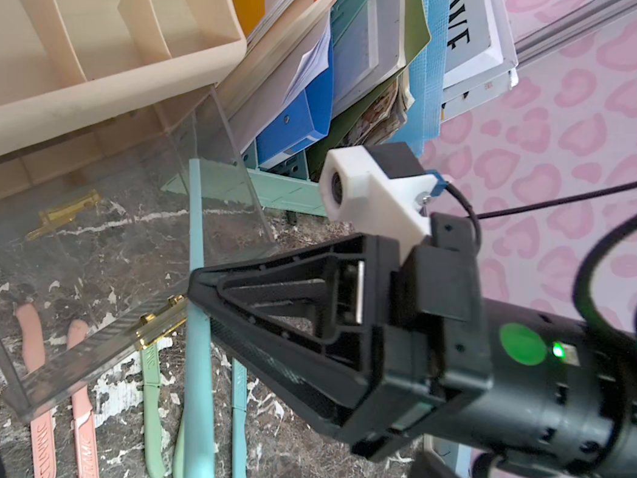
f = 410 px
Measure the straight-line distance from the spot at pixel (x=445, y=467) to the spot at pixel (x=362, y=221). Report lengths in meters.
0.134
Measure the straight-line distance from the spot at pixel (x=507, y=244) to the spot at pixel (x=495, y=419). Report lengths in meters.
0.792
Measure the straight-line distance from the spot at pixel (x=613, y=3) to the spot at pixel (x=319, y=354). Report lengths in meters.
0.860
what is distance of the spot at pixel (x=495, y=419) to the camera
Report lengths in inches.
6.3
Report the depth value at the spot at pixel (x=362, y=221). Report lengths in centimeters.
21.9
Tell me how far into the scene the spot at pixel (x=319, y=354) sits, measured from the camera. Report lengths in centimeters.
15.6
